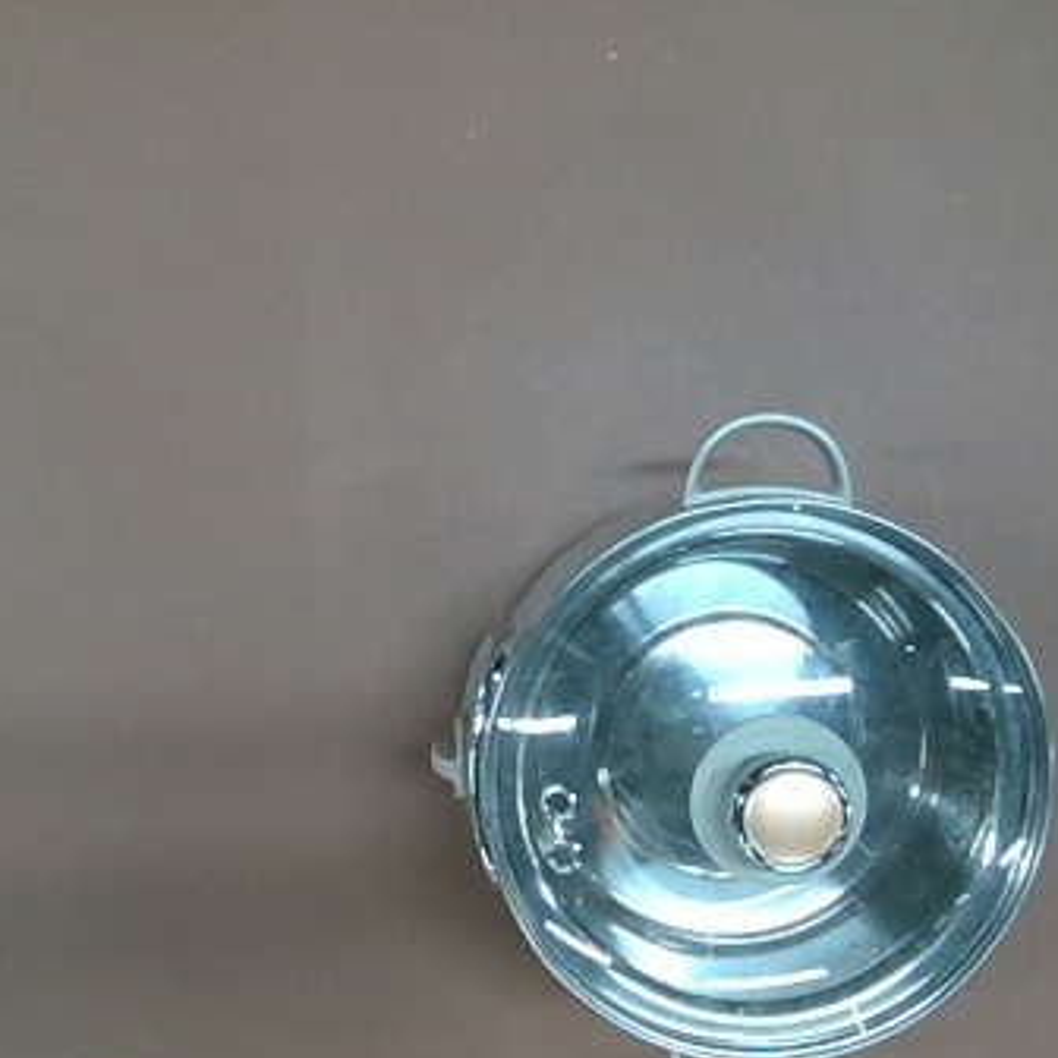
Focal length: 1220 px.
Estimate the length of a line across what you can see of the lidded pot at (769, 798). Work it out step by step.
Actual size ≈ 23.8 cm
Edges: (554, 972), (961, 572)
Size in the image = √((961 − 554)² + (972 − 572)²) = 571 px
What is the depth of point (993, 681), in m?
0.518
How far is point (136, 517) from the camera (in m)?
0.628
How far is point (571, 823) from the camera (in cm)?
52.7
